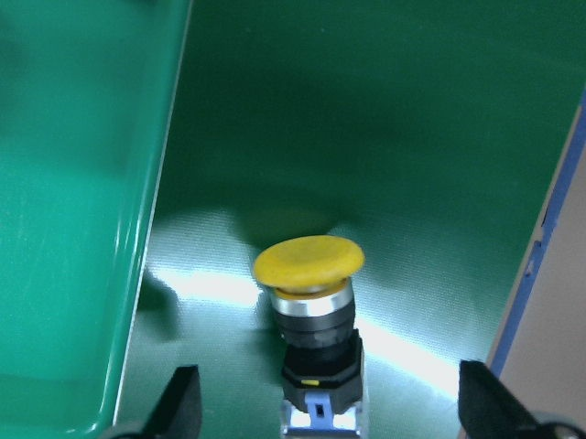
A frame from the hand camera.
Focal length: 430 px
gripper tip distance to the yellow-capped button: 4.5 cm
